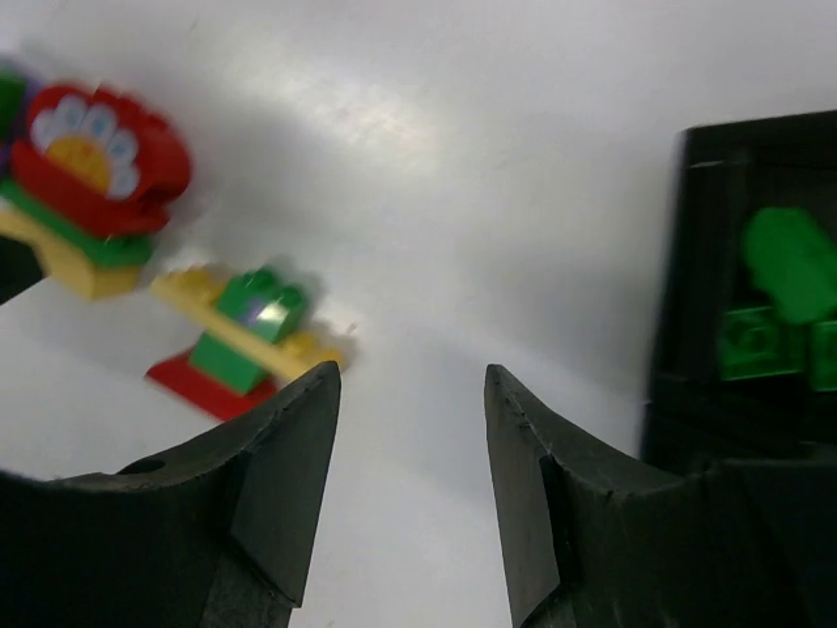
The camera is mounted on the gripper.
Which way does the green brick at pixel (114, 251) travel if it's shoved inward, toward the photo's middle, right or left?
right
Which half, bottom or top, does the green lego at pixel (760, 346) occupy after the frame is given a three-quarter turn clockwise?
top
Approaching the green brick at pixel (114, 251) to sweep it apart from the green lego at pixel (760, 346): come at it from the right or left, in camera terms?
right
